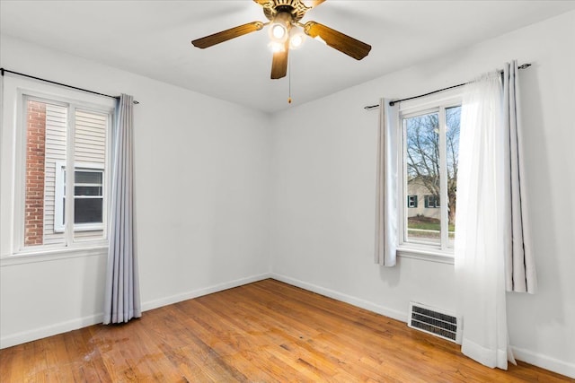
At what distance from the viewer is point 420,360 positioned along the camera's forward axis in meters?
2.28

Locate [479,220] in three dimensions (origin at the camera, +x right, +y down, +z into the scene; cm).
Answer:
(158, 24, 237)

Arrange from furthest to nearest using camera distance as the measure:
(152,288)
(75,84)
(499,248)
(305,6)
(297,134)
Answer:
(297,134) > (152,288) > (75,84) > (499,248) > (305,6)

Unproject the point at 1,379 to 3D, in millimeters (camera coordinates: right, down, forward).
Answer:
(-2010, 1325, 2018)

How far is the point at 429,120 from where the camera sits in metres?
3.01

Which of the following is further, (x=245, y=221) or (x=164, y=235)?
(x=245, y=221)

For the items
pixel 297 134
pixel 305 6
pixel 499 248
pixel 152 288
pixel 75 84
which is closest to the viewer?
pixel 305 6

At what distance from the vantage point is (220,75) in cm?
322

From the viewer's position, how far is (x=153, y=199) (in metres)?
3.33

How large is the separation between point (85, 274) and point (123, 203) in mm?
785

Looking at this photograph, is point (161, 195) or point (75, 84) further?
point (161, 195)

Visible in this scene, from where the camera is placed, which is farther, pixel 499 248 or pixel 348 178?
pixel 348 178

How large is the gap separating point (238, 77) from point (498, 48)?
98.1 inches

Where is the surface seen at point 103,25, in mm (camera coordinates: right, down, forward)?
(-1480, -1339, 2314)

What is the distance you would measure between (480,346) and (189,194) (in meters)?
3.32

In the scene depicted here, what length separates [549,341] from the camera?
217 cm

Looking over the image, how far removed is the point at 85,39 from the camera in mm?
2504

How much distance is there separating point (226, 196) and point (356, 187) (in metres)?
1.79

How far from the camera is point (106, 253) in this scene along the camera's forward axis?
2.98 m

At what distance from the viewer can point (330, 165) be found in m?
3.76

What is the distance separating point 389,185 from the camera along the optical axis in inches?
118

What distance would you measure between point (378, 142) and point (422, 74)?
0.79m

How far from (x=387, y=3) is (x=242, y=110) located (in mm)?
2615
